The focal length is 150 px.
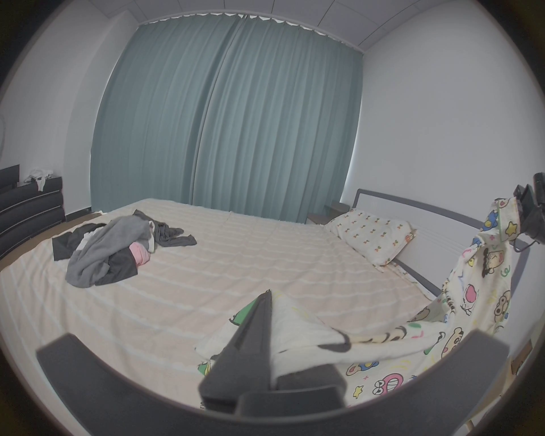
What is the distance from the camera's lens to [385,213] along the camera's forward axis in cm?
98.7

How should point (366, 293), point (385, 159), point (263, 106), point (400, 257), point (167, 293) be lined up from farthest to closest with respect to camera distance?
point (263, 106)
point (385, 159)
point (400, 257)
point (366, 293)
point (167, 293)

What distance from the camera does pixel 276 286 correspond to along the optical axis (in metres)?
0.464

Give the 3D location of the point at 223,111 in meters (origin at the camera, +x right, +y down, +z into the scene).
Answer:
(-0.475, -1.047, 1.217)

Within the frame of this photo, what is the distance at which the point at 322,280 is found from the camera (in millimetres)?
536

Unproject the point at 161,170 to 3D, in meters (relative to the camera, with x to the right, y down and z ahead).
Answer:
(-1.154, -0.499, 1.287)

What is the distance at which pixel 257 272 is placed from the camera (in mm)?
525

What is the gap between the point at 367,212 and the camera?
1.195 meters

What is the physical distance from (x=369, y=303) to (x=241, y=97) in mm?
1829

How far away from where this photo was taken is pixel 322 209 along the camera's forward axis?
175.0cm

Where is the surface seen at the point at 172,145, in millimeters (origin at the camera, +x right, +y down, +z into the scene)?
(-1007, -739, 1232)

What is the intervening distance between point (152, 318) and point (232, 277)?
27.0 centimetres

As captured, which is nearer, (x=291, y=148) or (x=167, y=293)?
(x=167, y=293)

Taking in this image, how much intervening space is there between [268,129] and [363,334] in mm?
1622

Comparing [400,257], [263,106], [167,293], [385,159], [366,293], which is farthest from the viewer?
[263,106]

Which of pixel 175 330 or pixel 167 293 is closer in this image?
pixel 175 330

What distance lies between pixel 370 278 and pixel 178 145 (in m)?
1.855

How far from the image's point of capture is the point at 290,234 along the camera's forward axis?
3.216 feet

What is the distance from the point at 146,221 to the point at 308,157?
1.485 m

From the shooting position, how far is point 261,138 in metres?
1.359

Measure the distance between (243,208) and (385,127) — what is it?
1633 mm

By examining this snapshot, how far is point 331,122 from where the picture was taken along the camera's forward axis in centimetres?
142.4

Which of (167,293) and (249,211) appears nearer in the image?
(167,293)
